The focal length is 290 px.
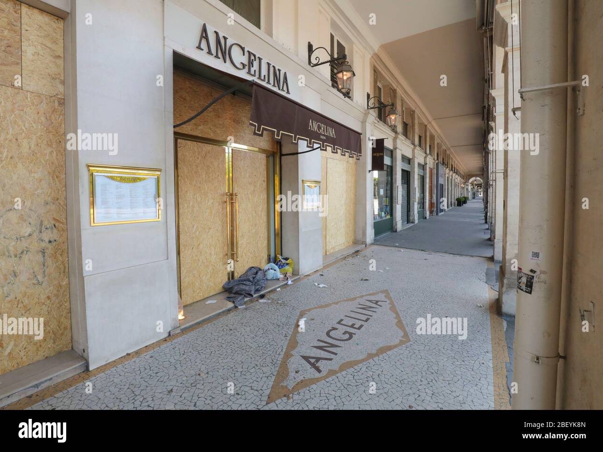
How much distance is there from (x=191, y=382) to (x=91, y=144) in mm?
2731

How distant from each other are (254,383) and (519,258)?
101 inches

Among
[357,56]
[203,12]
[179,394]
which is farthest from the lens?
[357,56]

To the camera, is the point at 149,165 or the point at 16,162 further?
the point at 149,165

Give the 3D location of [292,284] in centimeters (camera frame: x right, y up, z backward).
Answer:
(-19, -128, -638)

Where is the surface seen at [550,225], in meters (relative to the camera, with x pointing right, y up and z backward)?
(1.59, 0.00, -1.86)

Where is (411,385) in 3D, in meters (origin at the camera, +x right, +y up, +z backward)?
(1.08, -1.57, -2.87)

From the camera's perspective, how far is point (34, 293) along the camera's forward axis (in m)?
3.14

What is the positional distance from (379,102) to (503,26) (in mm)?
7127

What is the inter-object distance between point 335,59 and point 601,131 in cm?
605

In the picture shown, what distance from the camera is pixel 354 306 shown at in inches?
199

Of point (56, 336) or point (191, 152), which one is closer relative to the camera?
point (56, 336)

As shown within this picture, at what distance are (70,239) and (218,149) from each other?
2966mm

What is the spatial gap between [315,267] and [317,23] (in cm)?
617

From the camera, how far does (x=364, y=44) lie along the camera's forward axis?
10.3 m

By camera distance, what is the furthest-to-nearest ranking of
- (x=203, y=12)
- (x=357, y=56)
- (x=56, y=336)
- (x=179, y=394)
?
(x=357, y=56) > (x=203, y=12) > (x=56, y=336) > (x=179, y=394)

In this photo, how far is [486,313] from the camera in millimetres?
4690

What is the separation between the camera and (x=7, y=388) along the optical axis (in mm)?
2720

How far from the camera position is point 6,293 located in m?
2.95

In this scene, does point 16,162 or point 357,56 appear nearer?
point 16,162

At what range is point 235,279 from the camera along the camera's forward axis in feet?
19.4

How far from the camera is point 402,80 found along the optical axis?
14499mm
